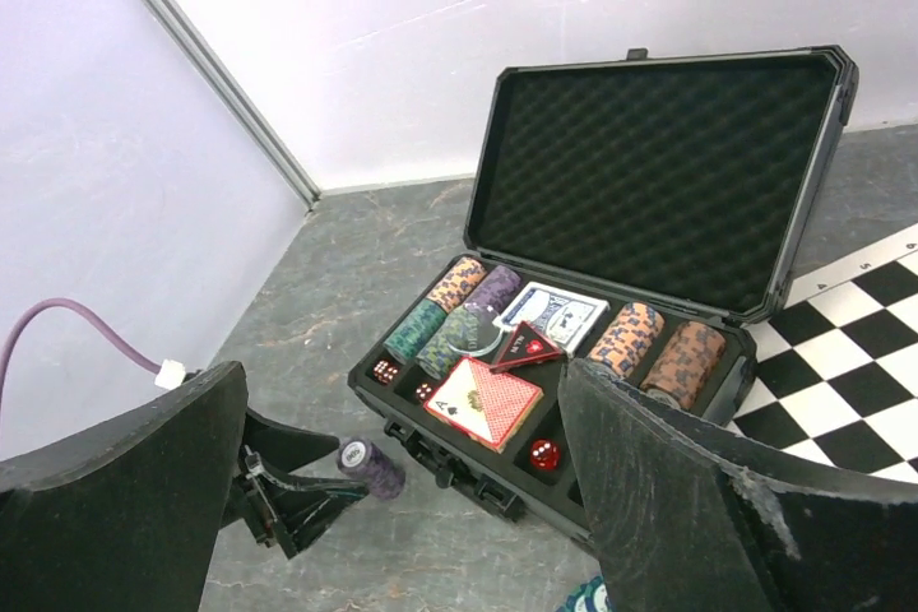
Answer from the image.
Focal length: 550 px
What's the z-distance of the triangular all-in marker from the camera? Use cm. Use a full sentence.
From the viewpoint of this photo, the triangular all-in marker is 49.3 cm away.
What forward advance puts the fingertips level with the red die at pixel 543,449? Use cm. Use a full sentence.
Only counting the approach direction, the red die at pixel 543,449 is forward of the fingertip plane by 10.9 cm.
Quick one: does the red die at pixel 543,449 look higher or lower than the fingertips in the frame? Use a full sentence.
In the frame, the red die at pixel 543,449 appears lower than the fingertips.
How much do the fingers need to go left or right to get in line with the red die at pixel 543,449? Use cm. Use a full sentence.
The side-to-side move that centers the gripper on the red die at pixel 543,449 is 11.0 cm right.
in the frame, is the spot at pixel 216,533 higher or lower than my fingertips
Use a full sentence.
The spot at pixel 216,533 is lower in the frame.
